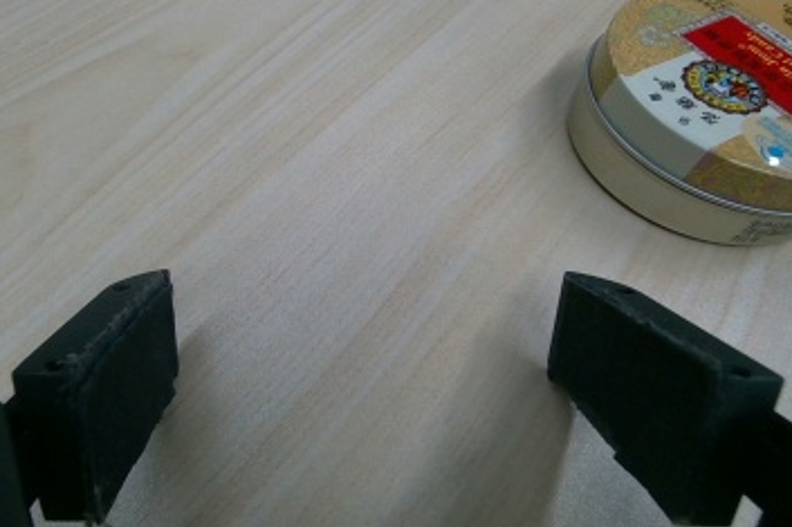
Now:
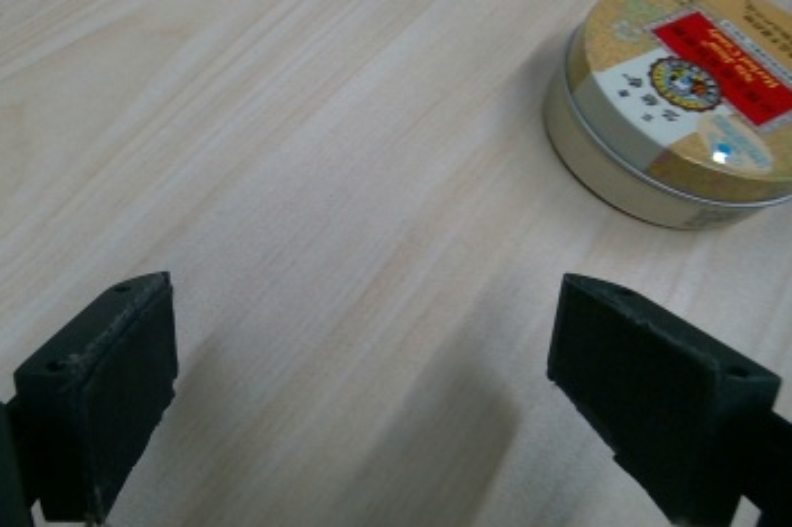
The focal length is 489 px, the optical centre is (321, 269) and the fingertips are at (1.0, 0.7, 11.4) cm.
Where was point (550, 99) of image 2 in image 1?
[575, 111]
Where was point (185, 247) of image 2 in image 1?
[185, 264]
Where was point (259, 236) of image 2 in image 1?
[263, 253]
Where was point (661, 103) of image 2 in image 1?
[698, 105]
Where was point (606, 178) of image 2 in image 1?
[641, 189]
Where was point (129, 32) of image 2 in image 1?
[139, 55]
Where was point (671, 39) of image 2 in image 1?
[705, 43]
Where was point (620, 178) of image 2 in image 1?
[656, 188]
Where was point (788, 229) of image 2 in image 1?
out of view
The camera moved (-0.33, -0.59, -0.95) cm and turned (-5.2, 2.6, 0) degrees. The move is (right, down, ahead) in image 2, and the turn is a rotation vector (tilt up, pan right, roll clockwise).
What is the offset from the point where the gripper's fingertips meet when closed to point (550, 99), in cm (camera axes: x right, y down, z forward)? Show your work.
In image 1: (575, 111)
Lens distortion: small
With the camera's turn undone = (575, 111) rotated by (5.2, -2.6, 0) degrees = (555, 65)
Parallax in y = 65 − 99 = -34 px
Pixels from centre = 65 − 269 = -204 px
Depth = (focal length × move down − pixels from centre × move ahead) / parallax = (489 × (-0.59) − (-204) × (-0.95)) / (-34) = (-288.51 − 193.8) / (-34) = -482.31 / (-34) = 14.2 cm
Right of the camera = (x − centre x) × depth / focal length = (550 − 321) × 14.2 / 489 = 6.6 cm
Down from the camera = (y − centre y) × depth / focal length = (99 − 269) × 14.2 / 489 = -4.9 cm
From the fingertips = (right, down, depth) − fingertips = (6.6, -4.9, 14.2) − (1.0, 0.7, 11.4) = (5.6, -5.6, 2.8) cm
Would the fingertips close on that exact spot? no
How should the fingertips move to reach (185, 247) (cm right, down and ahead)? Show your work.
In image 1: (185, 264)
Lens distortion: small
With the camera's turn undone = (185, 264) rotated by (5.2, -2.6, 0) degrees = (160, 219)
Parallax in y = 219 − 247 = -28 px
Pixels from centre = 219 − 269 = -50 px
Depth = (focal length × move down − pixels from centre × move ahead) / parallax = (489 × (-0.59) − (-50) × (-0.95)) / (-28) = (-288.51 − 47.5) / (-28) = -336.01 / (-28) = 12.0 cm
Right of the camera = (x − centre x) × depth / focal length = (185 − 321) × 12.0 / 489 = -3.3 cm
Down from the camera = (y − centre y) × depth / focal length = (247 − 269) × 12.0 / 489 = -0.5 cm
From the fingertips = (right, down, depth) − fingertips = (-3.3, -0.5, 12.0) − (1.0, 0.7, 11.4) = (-4.3, -1.2, 0.6) cm
Would the fingertips close on that exact spot? maybe
